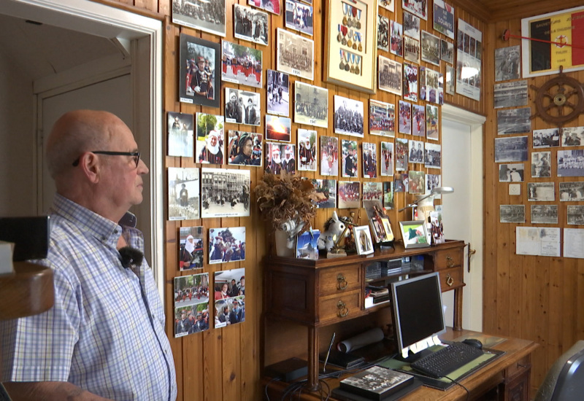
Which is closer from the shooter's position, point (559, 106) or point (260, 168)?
point (260, 168)

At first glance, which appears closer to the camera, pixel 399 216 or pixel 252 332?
pixel 252 332

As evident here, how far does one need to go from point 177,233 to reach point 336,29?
1.41 m

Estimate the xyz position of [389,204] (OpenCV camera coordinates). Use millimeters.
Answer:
(597, 25, 3070)

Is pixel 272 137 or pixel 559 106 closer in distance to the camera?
pixel 272 137

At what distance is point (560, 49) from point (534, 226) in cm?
140

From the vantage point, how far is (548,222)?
3.95 meters

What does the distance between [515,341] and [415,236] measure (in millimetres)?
816

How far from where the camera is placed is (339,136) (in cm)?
272

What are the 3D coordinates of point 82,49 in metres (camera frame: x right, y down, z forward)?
(-0.92, -0.66, 2.20)

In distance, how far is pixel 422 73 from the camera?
3389 mm

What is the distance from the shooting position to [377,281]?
261 cm

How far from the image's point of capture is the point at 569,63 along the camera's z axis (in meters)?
3.88

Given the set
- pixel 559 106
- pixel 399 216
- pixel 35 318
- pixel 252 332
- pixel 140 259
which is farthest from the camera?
pixel 559 106

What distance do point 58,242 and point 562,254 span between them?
3.80m

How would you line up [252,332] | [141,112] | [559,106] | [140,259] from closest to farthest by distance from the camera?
1. [140,259]
2. [141,112]
3. [252,332]
4. [559,106]

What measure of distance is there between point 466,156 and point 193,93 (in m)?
2.98

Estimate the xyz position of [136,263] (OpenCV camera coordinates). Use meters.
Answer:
(-0.42, 0.17, 1.35)

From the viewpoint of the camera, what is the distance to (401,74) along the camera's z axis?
10.5 feet

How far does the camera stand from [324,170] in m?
2.60

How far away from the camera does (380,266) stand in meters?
2.66

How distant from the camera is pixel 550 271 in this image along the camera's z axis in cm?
396

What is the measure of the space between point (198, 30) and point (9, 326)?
1370mm
